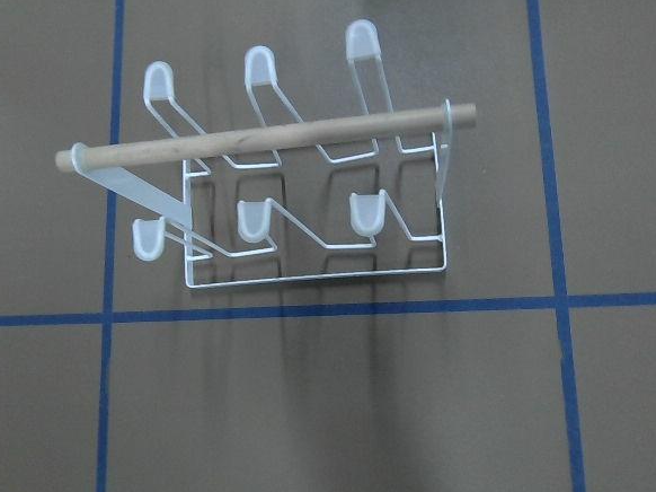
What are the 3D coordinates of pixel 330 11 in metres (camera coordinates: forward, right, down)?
(0.492, 0.003, -0.220)

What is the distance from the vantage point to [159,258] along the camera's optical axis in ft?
1.58

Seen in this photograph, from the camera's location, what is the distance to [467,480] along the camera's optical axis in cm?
41.4

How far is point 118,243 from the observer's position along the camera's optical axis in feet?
1.61

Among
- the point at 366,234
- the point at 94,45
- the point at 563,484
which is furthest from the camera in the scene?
the point at 94,45

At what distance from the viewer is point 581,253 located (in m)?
0.42

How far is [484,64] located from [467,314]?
218mm

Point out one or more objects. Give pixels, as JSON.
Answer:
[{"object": "rack", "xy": [293, 211]}]

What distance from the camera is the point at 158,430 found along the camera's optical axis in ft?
1.51

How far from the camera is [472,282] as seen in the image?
43.4 cm

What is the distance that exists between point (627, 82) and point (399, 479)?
14.82 inches

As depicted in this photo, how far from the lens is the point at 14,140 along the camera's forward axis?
52.8 cm

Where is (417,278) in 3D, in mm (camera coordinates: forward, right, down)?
(442, 76, 27)

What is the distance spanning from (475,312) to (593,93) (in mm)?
209

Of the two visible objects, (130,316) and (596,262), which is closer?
(596,262)

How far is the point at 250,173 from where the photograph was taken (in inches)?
18.79

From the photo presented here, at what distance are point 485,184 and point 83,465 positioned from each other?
0.43m

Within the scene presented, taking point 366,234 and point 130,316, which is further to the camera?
point 130,316
